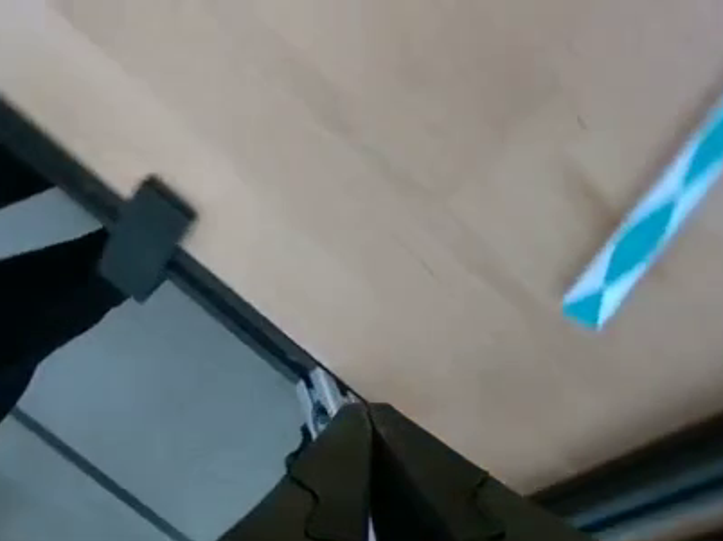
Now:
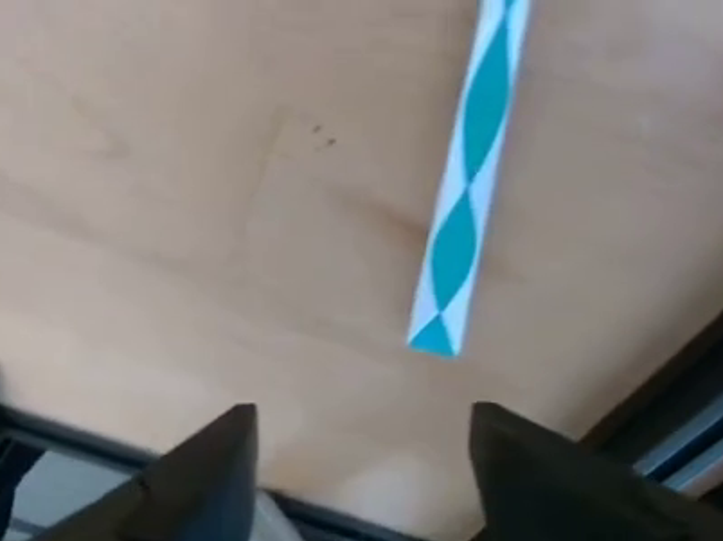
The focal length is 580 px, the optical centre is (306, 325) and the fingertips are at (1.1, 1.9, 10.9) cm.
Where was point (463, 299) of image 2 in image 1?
[627, 282]
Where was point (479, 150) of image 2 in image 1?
[705, 167]
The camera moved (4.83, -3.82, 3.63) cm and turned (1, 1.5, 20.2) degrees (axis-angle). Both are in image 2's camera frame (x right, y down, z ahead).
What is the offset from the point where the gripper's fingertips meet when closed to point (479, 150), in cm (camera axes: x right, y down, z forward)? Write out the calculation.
Same point in image 1: (705, 167)
Lens distortion: small
Corrected for the turn = (705, 167) rotated by (-1, -1.5, -20.2) degrees = (606, 58)
Shift in x = 606 - 479 = 127 px
Pixels from centre = 606 - 306 = 300 px
Depth = (focal length * move right - pixels from centre * move ahead) / shift = (580 * 4.83 - 300 * 3.63) / 127 = (2801.4 - 1089) / 127 = 1712.4 / 127 = 13.5 cm
Right of the camera = (x - centre x) * depth / focal length = (479 - 306) * 13.5 / 580 = 4.0 cm
Down from the camera = (y - centre y) * depth / focal length = (150 - 325) * 13.5 / 580 = -4.1 cm
Offset = (right, down, depth) - fingertips = (4.0, -4.1, 13.5) - (1.1, 1.9, 10.9) = (2.9, -6.0, 2.6) cm
Between the fingers? no
